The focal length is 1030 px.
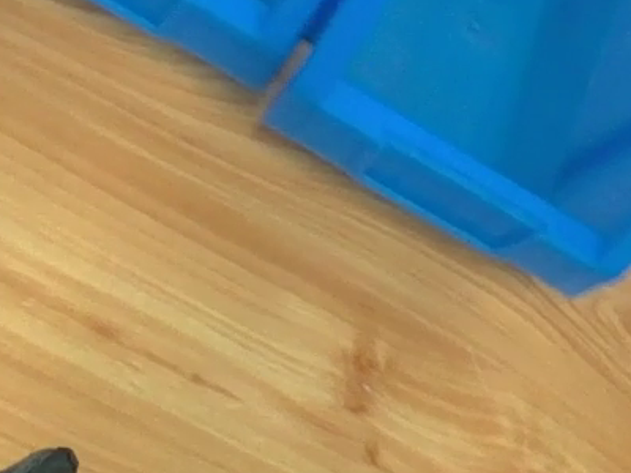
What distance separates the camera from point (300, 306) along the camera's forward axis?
409 mm

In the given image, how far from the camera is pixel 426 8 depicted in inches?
18.71

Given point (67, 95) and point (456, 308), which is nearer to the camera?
point (67, 95)

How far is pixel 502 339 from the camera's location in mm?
442

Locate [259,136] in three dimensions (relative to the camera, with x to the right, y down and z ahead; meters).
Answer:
(-0.022, -0.040, 0.425)

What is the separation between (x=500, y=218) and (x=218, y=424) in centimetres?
13.4

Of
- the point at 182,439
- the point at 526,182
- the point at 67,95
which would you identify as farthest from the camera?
the point at 526,182

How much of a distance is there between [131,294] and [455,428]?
0.143 m

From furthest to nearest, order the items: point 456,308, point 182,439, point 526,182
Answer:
point 526,182 > point 456,308 > point 182,439

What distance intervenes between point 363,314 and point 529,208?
8.0 cm

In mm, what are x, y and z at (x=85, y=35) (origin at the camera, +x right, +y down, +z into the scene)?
(-88, -76, 409)

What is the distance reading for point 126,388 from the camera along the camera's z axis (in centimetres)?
37.2

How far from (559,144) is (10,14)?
24.5 centimetres

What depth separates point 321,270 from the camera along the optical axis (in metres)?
0.418

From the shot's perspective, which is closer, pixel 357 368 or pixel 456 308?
pixel 357 368

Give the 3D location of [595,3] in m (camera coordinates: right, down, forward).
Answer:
(0.140, -0.115, 0.517)

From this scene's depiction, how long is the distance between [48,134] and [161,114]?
0.045 meters

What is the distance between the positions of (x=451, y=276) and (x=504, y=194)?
0.194ft

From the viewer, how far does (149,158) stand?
1.323 ft

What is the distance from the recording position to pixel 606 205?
1.381ft

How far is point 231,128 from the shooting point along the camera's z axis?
0.422 metres

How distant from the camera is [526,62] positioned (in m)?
0.489

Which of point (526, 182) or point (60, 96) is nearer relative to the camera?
point (60, 96)
